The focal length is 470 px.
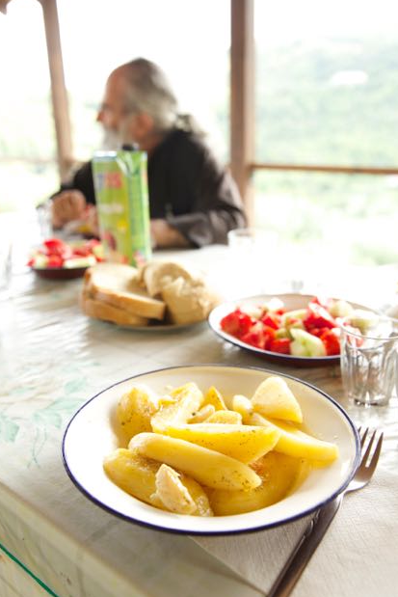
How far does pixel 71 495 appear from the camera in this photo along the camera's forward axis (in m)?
0.51

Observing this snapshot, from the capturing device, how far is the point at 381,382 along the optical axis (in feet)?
2.26

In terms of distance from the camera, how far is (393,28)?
305cm

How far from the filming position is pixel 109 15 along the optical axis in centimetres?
399

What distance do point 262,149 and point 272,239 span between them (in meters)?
2.54

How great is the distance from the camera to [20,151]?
16.9 feet

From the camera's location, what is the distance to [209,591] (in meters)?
0.39

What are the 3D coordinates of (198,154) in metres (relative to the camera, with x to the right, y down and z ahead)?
(0.00, -0.68, 2.23)

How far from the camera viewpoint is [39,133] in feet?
16.8

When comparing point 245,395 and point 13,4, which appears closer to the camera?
point 245,395

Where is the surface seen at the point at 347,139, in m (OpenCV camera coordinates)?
(1.12, -1.20, 3.56)

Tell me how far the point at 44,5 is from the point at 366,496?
15.8ft

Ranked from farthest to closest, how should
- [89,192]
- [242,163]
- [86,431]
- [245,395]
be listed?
1. [242,163]
2. [89,192]
3. [245,395]
4. [86,431]

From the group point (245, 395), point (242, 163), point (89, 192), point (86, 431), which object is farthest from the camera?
point (242, 163)

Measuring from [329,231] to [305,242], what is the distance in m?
0.21

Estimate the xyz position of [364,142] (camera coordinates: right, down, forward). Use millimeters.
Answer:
(1227, -1155, 3490)

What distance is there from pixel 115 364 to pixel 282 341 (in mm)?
298

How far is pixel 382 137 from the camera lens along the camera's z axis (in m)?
3.43

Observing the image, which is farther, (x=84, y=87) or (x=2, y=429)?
(x=84, y=87)

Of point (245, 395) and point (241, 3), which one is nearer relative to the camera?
point (245, 395)

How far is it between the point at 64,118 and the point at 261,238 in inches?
147

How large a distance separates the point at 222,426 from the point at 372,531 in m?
0.18

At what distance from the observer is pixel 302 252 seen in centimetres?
157
